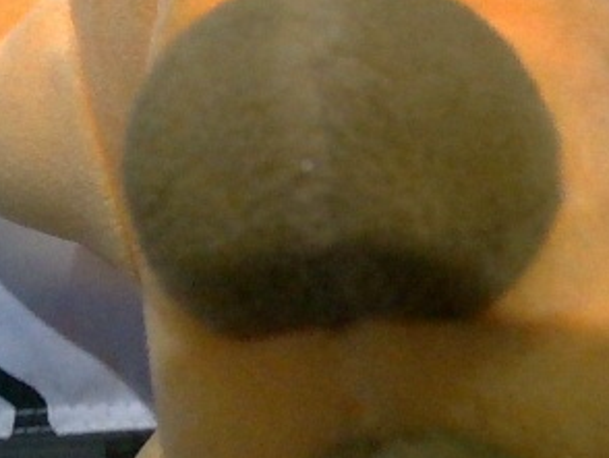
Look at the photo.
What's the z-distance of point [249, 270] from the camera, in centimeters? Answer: 6.4 centimeters
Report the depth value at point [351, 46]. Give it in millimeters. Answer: 63 millimeters
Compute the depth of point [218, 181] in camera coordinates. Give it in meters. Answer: 0.064 meters
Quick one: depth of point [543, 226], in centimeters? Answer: 6.4 centimeters
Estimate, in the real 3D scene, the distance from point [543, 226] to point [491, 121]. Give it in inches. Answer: 0.4 inches
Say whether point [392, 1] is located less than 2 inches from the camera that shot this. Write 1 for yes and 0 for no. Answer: 0
